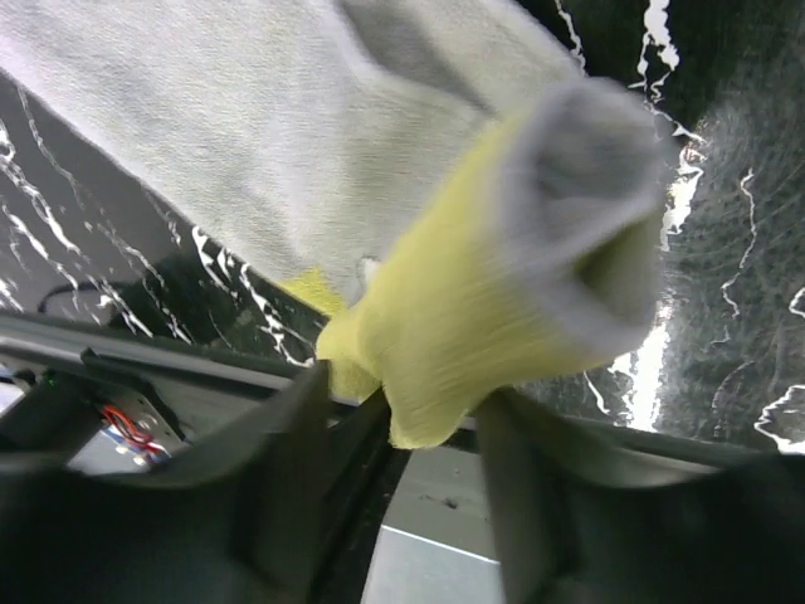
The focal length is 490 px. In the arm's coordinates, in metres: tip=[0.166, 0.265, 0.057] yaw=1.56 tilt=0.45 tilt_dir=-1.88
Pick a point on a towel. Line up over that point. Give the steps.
Towel: at (299, 126)
Going straight down, the gripper lands at: (401, 371)
Gap right in the image ≈ -0.054 m
Gap up in the image ≈ 0.051 m
Image right, in the arm's axes = (cos(yaw), sin(yaw)) = (cos(1.56), sin(1.56)) = (0.011, 1.000)
Image up, in the arm's axes = (-sin(yaw), cos(yaw)) = (-1.000, 0.011)
Move = gap right · image right + gap up · image up = -0.054 · (0.011, 1.000) + 0.051 · (-1.000, 0.011) = (-0.052, -0.053) m
Target = tip + move = (0.166, 0.265) + (-0.052, -0.053) = (0.114, 0.212) m
Distance to move = √((-0.052)² + (-0.053)²) = 0.074 m
Lined up already (within 0.02 m)? 0.074 ≥ 0.02, so no
